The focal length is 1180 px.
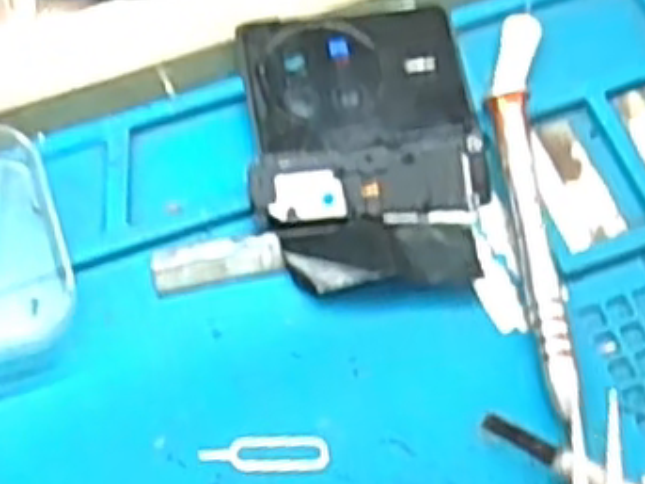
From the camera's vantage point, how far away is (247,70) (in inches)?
13.40

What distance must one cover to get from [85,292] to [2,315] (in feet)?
0.07

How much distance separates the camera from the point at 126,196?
0.32 m

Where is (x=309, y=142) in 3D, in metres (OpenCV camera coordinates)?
(-0.004, -0.028, 0.331)

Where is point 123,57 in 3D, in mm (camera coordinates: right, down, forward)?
(-60, -55, 350)

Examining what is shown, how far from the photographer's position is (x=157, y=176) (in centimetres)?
32.8

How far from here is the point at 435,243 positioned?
0.33 meters

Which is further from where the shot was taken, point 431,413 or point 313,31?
point 313,31

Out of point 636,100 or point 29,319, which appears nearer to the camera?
point 29,319

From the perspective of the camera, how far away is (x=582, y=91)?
13.90 inches

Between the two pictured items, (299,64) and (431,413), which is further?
(299,64)

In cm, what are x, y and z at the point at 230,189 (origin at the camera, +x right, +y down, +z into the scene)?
(-2.6, -1.5, 32.9)

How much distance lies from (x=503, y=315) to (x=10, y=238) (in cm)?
13.4

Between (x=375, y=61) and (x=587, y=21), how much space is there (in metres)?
0.07

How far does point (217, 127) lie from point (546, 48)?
0.330 feet

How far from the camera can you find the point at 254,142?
0.33 m

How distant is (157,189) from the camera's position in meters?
0.33

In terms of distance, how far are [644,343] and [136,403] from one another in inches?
5.37

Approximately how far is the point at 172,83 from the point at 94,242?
0.06 m

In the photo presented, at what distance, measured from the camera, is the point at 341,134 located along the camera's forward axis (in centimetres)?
33.4

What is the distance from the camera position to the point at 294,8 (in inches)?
14.32
